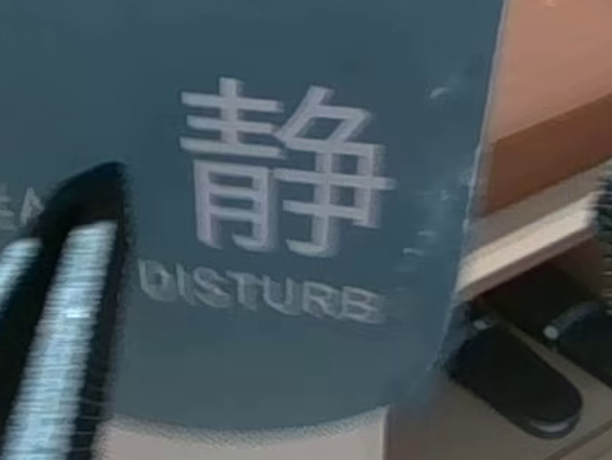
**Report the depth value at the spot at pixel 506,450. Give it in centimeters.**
110.2 centimeters

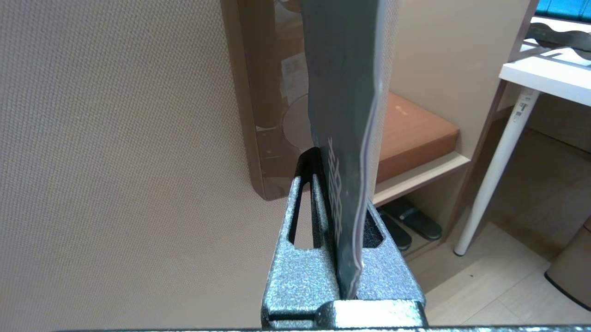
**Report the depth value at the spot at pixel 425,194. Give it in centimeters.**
114.0 centimeters

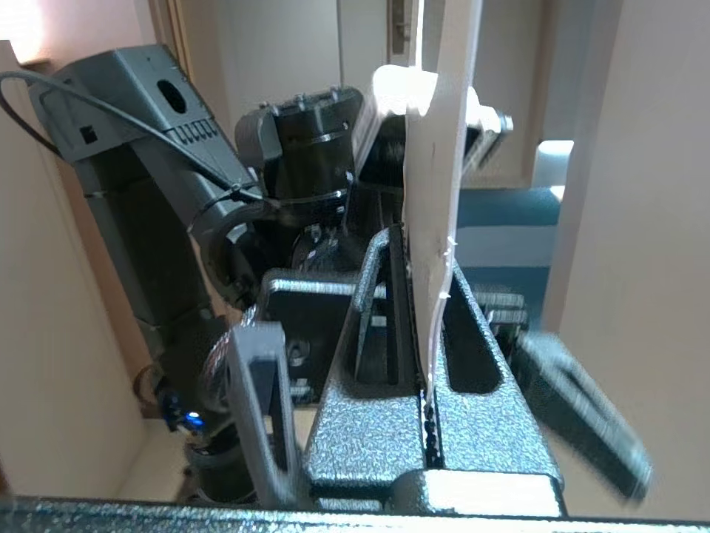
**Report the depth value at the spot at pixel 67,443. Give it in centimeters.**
106.4 centimeters

